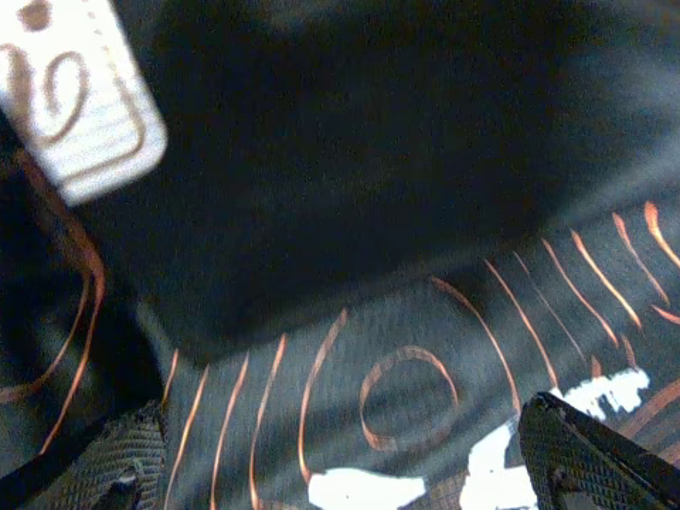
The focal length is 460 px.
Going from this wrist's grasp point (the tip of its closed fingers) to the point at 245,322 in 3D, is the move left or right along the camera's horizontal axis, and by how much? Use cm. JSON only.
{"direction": "left", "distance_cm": 2.0}

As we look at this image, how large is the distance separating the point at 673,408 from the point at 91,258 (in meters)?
0.158

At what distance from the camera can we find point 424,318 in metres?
0.106

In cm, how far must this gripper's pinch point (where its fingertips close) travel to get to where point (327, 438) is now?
1.7

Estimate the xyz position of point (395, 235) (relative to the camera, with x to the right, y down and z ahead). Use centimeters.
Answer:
(1.2, -0.4, 9.9)

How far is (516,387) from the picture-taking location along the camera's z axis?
0.117m

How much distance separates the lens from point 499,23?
91 millimetres

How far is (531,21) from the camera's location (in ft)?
0.304

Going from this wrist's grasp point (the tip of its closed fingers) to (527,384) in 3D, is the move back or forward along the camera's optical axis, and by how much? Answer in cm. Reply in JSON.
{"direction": "forward", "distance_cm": 2.3}

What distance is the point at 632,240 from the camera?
11.3 centimetres

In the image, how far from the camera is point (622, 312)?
11.8 cm

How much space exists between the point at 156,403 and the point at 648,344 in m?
0.125

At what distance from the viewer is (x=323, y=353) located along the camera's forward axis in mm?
103

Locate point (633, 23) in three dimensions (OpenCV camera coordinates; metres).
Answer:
(0.063, -0.050, 0.098)

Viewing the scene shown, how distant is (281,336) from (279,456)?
0.101ft

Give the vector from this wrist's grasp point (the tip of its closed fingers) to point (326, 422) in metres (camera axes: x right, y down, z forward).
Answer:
(-0.003, 0.006, 0.013)

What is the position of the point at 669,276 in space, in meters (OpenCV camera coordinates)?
(0.086, 0.006, 0.119)

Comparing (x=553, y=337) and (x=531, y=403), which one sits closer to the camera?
(x=531, y=403)

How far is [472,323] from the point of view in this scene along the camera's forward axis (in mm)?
109

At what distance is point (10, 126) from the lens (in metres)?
0.078

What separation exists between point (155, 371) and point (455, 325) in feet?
0.221

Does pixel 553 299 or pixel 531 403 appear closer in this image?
pixel 531 403

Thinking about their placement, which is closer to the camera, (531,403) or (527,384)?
(531,403)

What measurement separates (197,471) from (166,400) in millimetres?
20
